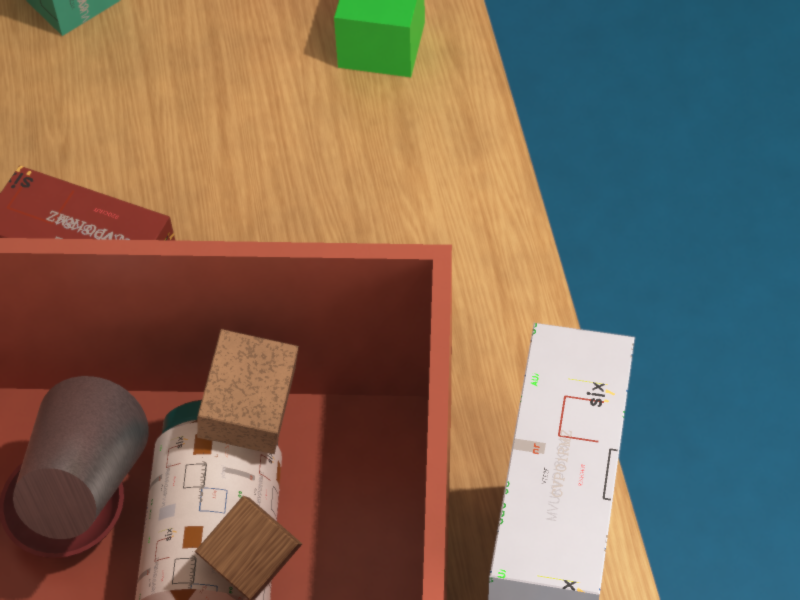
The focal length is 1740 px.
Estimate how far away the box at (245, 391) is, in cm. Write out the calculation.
Real span ≈ 6.9 cm
Edge pixels: (233, 445), (259, 338)
Span in the image = √((259 − 233)² + (445 − 338)²) = 110 px
Distance = focal length × real span ÷ span in the image = 1740 × 6.9 ÷ 110 = 109.1 cm
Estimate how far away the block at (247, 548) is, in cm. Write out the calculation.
Real span ≈ 4.4 cm
Edge pixels: (223, 576), (273, 519)
Span in the image = √((273 − 223)² + (576 − 519)²) = 76 px
Distance = focal length × real span ÷ span in the image = 1740 × 4.4 ÷ 76 = 100.7 cm
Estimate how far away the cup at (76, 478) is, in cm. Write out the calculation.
Real span ≈ 11.0 cm
Edge pixels: (58, 538), (106, 380)
Span in the image = √((106 − 58)² + (538 − 380)²) = 165 px
Distance = focal length × real span ÷ span in the image = 1740 × 11.0 ÷ 165 = 116.0 cm
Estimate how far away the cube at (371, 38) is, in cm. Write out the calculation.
Real span ≈ 6.7 cm
Edge pixels: (336, 38), (420, 38)
Span in the image = 420 − 336 = 84 px
Distance = focal length × real span ÷ span in the image = 1740 × 6.7 ÷ 84 = 138.8 cm
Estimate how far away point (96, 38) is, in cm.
140.9
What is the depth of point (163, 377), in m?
1.203
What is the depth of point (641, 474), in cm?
198.8
